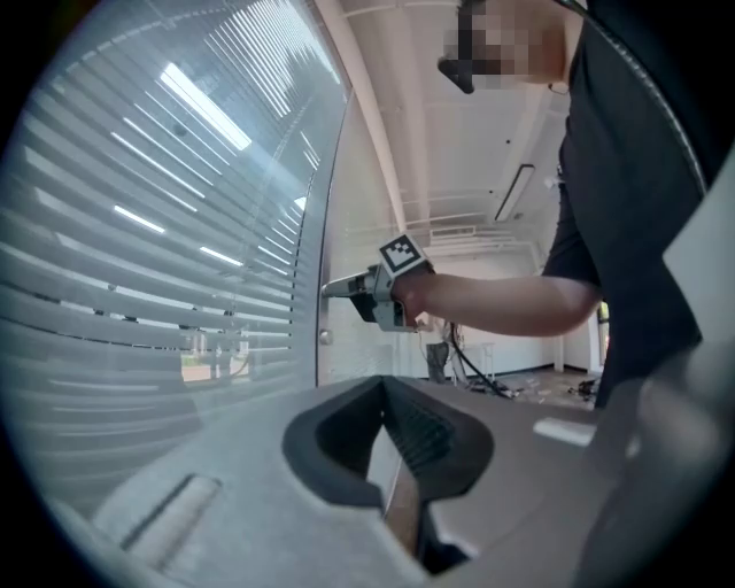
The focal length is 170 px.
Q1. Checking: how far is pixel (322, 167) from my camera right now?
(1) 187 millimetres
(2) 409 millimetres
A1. 2

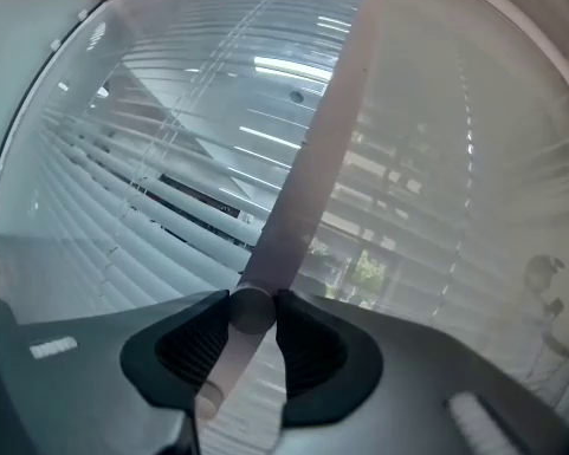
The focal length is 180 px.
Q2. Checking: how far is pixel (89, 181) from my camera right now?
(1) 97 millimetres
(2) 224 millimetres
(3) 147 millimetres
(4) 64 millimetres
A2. 3

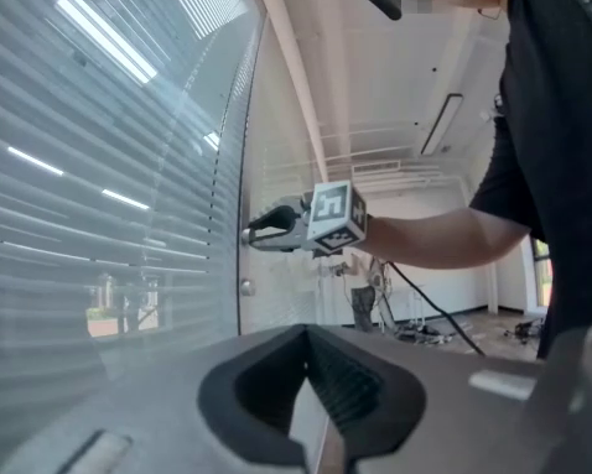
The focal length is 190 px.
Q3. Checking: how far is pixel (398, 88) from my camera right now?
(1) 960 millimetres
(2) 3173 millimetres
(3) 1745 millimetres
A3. 3

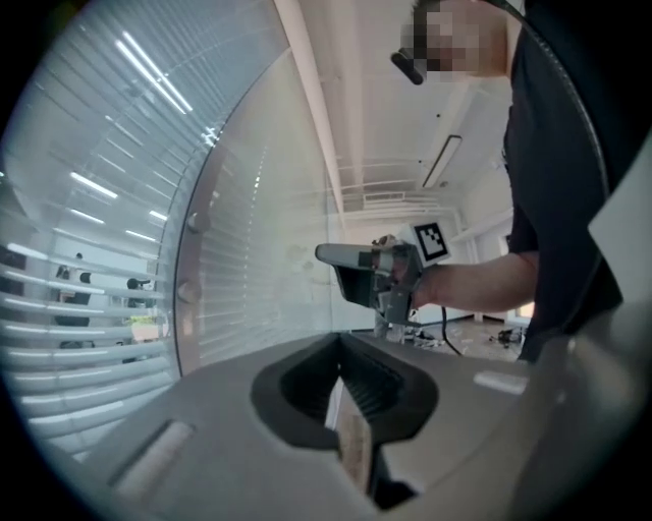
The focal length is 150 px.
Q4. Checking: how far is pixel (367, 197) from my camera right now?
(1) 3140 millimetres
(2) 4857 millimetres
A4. 1

